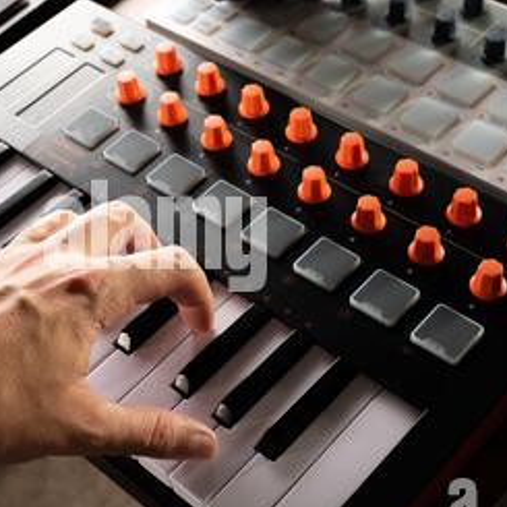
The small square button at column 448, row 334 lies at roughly 24.9 inches from the camera.
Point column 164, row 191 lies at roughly 27.9 inches from the camera.
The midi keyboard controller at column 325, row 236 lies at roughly 26.7 inches from the camera.
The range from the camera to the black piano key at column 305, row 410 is 24.6 inches.
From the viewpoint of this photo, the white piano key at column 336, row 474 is 24.0 inches away.
